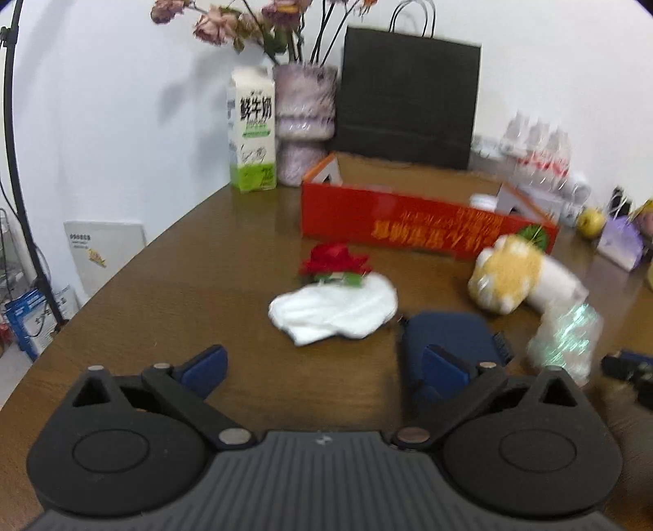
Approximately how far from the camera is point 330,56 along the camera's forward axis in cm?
53.4

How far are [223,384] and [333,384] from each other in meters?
0.07

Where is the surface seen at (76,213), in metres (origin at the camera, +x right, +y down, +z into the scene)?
(-0.872, -0.205, 0.789)

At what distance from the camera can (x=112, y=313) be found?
0.23m

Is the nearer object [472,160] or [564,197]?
[472,160]

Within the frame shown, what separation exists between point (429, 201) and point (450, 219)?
0.109ft

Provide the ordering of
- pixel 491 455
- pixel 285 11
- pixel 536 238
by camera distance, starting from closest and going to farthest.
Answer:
pixel 491 455 < pixel 536 238 < pixel 285 11

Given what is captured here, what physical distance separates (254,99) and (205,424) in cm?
52.3

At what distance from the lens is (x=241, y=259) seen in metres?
0.32

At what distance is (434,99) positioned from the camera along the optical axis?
17.99 inches

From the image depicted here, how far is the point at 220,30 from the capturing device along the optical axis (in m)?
0.34

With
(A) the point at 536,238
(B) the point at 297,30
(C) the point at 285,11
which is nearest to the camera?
(A) the point at 536,238

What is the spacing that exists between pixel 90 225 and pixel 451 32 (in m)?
1.17

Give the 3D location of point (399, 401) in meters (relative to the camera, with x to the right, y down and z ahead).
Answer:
(0.047, 0.082, 0.177)

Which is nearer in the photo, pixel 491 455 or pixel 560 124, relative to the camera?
pixel 491 455

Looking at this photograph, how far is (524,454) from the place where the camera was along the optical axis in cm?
4.4

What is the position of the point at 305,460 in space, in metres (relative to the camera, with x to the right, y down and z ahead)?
(-0.004, 0.037, 0.052)

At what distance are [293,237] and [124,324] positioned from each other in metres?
0.22

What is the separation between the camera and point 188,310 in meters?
0.24

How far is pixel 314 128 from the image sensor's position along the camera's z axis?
1.660 feet

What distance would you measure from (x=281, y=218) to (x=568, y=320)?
1.215 ft

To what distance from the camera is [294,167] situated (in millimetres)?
555

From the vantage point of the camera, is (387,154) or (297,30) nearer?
(297,30)
